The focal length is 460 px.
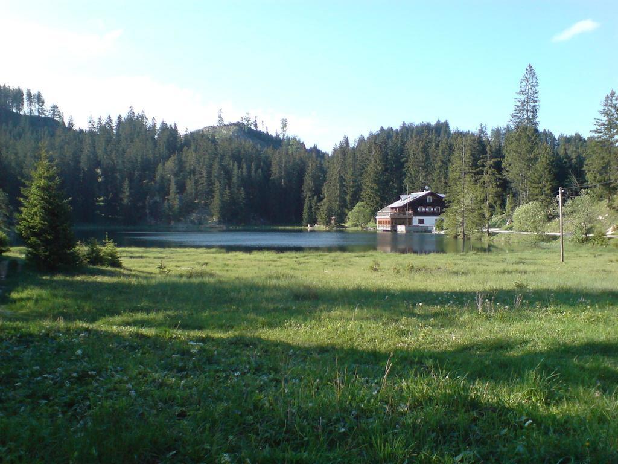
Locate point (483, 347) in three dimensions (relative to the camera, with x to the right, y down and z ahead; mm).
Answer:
(3213, 2125, 8367)

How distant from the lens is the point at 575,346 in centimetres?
828

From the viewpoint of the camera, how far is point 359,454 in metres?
4.20

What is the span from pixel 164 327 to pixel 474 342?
6.83 m

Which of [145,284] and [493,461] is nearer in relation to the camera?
[493,461]

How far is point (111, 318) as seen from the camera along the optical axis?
473 inches

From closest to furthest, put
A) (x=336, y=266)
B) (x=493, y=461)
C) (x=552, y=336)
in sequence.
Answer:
1. (x=493, y=461)
2. (x=552, y=336)
3. (x=336, y=266)

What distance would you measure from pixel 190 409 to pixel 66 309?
32.9 ft

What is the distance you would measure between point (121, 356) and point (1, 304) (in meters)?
9.65

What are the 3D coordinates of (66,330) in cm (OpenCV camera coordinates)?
(-482, 194, 902)

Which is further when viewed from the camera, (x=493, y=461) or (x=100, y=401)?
(x=100, y=401)

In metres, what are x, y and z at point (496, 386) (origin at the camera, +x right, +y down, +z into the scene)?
(2.43, 1.99, 5.87)

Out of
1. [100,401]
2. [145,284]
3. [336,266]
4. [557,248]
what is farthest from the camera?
[557,248]

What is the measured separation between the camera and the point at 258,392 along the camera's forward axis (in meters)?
5.55

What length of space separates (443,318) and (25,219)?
2037 cm

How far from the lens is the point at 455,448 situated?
4.30m

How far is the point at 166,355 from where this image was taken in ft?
23.9

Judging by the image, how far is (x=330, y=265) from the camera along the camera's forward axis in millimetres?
34875

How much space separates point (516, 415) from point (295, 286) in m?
13.9

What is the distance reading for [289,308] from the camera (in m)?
13.5

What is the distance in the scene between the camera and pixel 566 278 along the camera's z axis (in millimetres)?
21625

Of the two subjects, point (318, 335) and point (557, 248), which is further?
point (557, 248)

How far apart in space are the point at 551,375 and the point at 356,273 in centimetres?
2072
